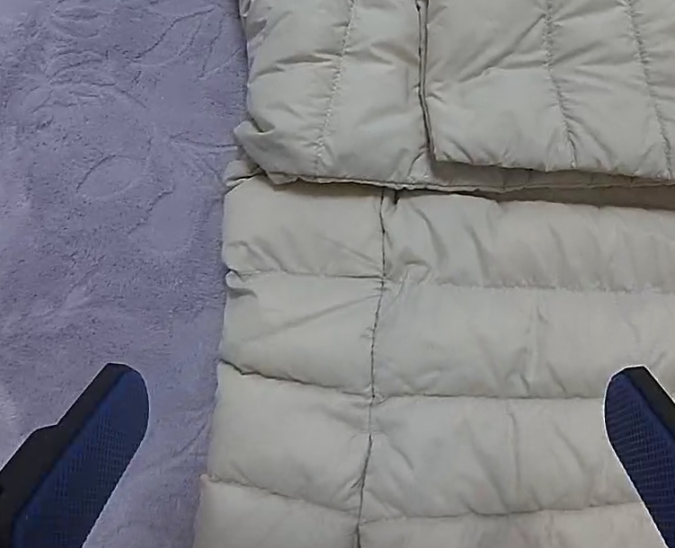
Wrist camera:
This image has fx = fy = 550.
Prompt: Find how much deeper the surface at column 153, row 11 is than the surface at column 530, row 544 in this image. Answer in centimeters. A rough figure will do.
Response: 7

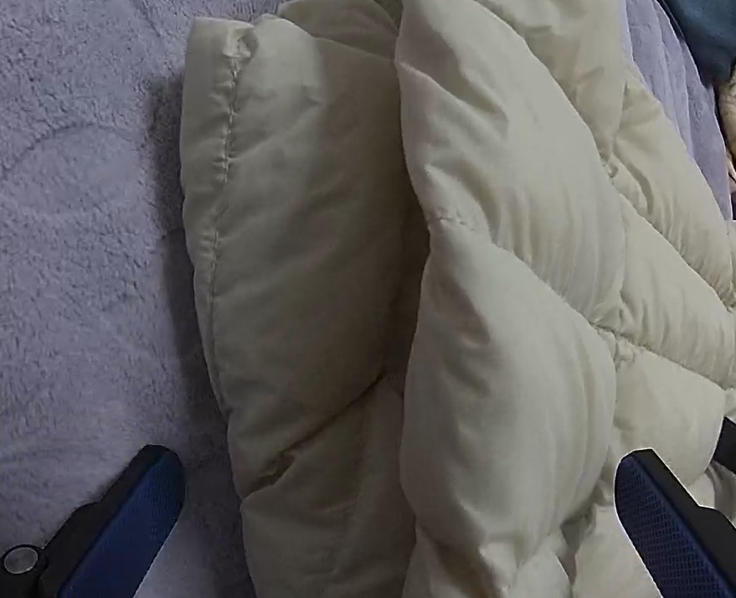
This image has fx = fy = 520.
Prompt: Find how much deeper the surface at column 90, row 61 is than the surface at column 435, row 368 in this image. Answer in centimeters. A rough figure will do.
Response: 2

